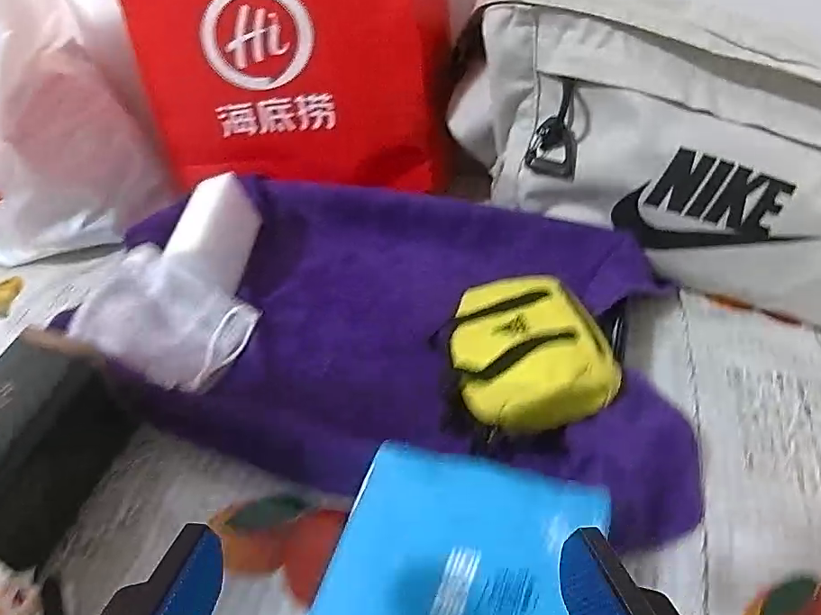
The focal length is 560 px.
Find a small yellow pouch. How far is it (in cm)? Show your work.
Position in the image: (529, 351)
Edge pixels: (455, 373), (607, 335)
Size in pixels = √((607 − 455)² + (373 − 335)²) = 157 px
Actual size ≈ 7.4 cm
Distance from the camera = focal length × actual size ÷ size in pixels = 560 × 7.4 ÷ 157 = 26.4 cm
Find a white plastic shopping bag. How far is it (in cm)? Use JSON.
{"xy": [20, 119], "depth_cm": 31.9}
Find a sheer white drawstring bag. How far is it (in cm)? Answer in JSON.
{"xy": [174, 316], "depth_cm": 30.8}
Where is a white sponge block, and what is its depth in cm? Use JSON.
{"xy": [214, 221], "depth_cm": 33.8}
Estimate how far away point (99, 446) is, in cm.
26.5
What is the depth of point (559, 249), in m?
0.332
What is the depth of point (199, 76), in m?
0.353
